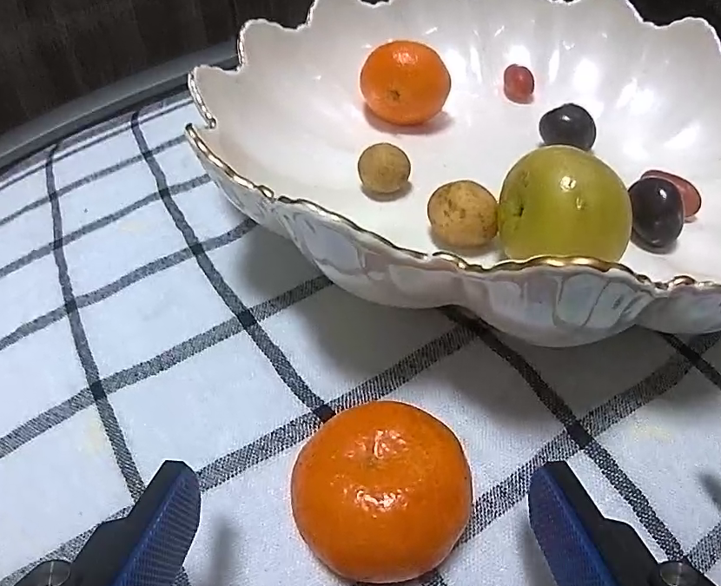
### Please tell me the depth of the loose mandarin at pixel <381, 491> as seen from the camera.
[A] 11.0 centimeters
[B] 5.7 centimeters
[A]

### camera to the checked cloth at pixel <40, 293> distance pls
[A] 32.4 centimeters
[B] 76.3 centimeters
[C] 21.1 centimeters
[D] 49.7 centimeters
[C]

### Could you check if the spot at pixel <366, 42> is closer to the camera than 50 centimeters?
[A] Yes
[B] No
[A]

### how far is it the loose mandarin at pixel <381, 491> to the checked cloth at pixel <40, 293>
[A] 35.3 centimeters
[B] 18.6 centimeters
[B]

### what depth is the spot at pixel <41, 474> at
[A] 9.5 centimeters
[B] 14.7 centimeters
[B]

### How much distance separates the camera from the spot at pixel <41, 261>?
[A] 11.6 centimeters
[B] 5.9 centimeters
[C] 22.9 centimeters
[C]

